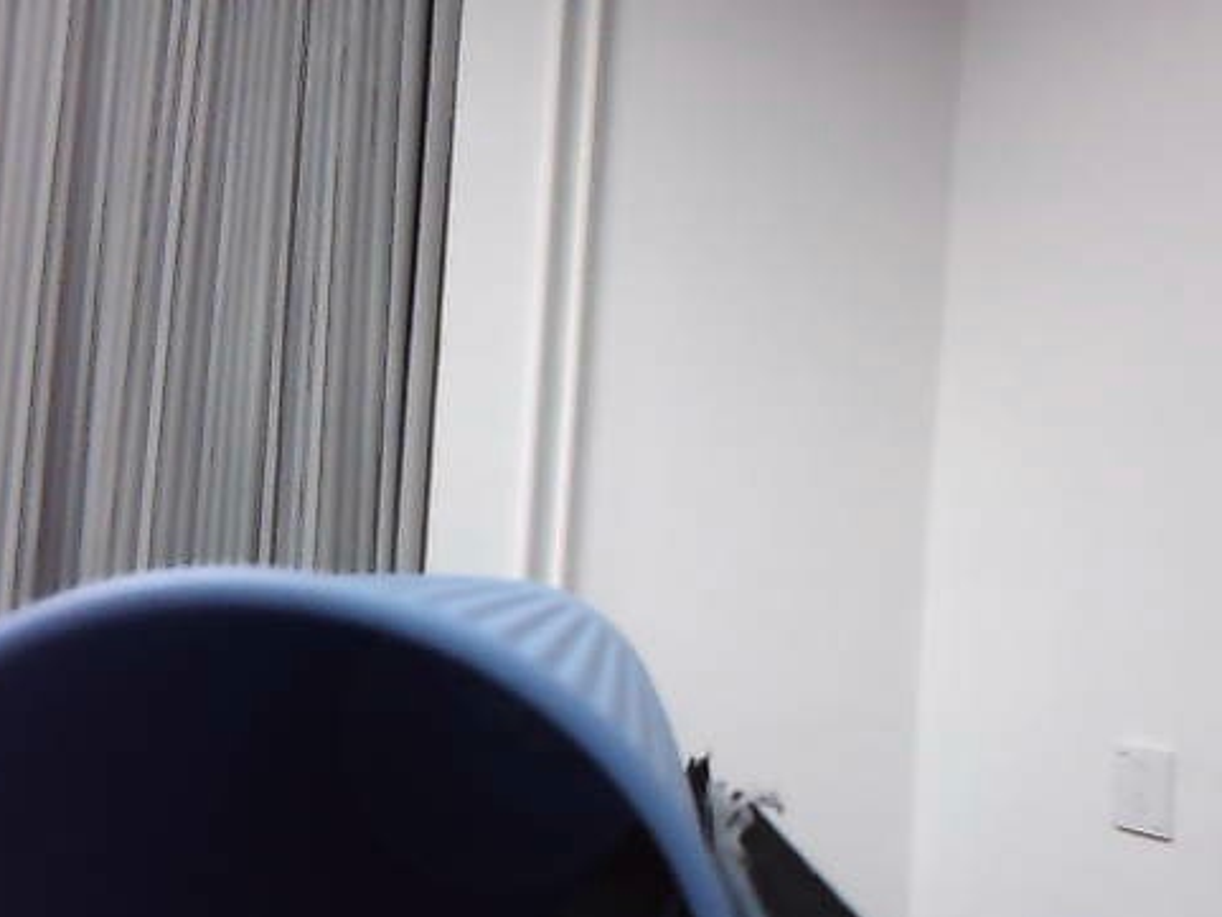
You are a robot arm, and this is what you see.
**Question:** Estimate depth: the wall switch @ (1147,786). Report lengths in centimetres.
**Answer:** Around 127.5 cm.

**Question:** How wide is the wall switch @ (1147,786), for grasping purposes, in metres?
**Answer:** 0.073 m or so.

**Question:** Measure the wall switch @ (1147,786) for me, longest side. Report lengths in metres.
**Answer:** I'd guess 0.102 m.

